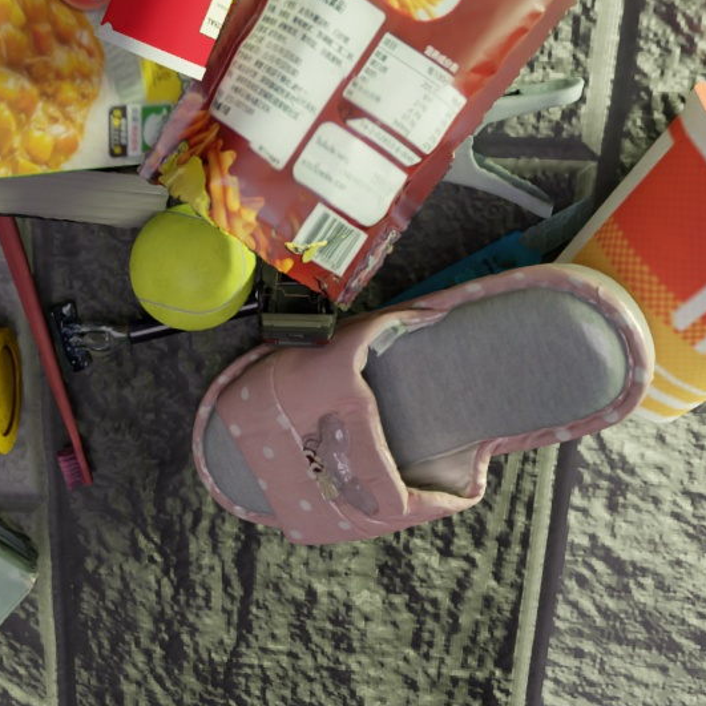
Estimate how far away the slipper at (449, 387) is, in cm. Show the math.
Edges: (199, 480), (650, 340)
True size across the line of sight ≈ 23.5 cm
Size in the image = √((650 - 199)² + (480 - 340)²) = 472 px
Focal length ≈ 1220 px
Distance = focal length × true size / size in the image = 1220 × 23.5 / 472 = 60.7 cm
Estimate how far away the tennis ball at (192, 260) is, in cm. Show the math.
Edges: (135, 239), (239, 310)
True size across the line of sight ≈ 6.5 cm
Size in the image = √((239 - 135)² + (310 - 239)²) = 126 px
Distance = focal length × true size / size in the image = 1220 × 6.5 / 126 = 62.9 cm
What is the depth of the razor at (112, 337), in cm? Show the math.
Edges: (62, 354), (258, 291)
True size across the line of sight ≈ 11.3 cm
Size in the image = √((258 - 62)² + (354 - 291)²) = 206 px
Distance = focal length × true size / size in the image = 1220 × 11.3 / 206 = 66.9 cm
